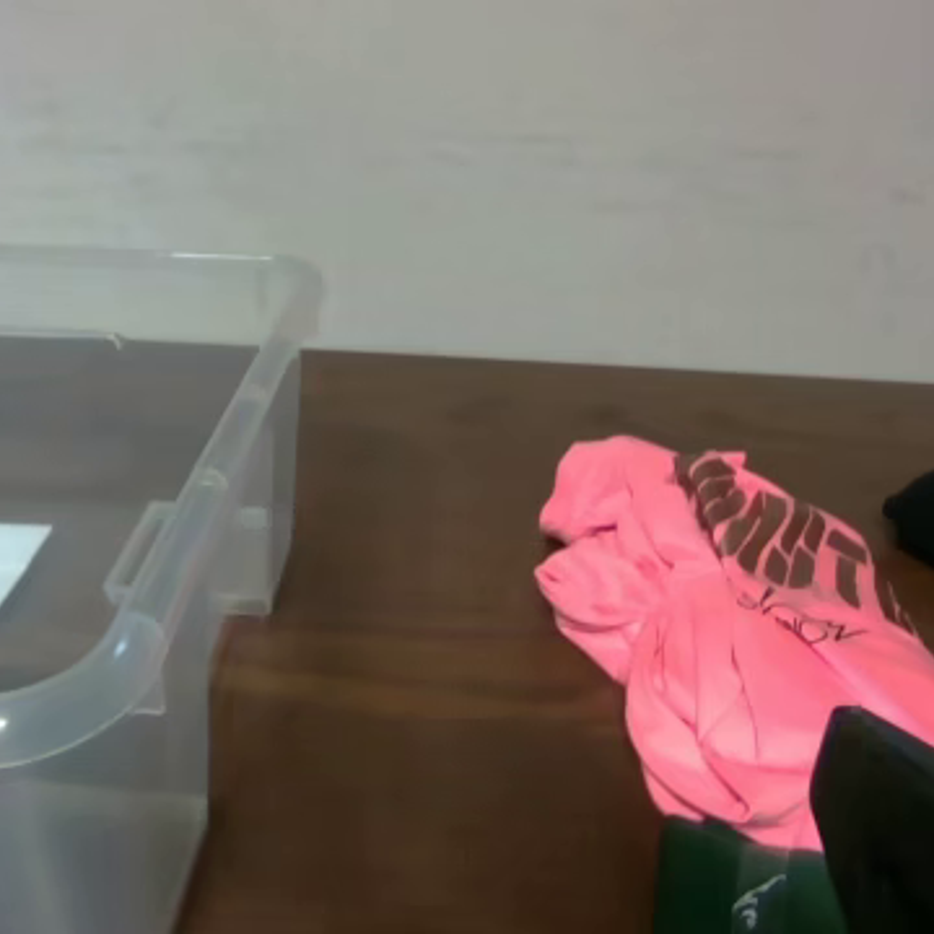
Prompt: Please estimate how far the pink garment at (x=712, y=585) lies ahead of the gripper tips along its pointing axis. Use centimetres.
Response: 20.8 cm

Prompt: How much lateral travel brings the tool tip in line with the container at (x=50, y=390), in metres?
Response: left 0.168 m

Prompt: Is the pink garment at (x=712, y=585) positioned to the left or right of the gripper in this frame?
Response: right

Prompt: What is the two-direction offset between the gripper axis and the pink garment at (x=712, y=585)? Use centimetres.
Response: right 12.2 cm, down 10.8 cm

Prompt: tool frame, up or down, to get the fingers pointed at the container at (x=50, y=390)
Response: down

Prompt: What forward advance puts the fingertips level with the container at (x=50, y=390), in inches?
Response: 12.1 in

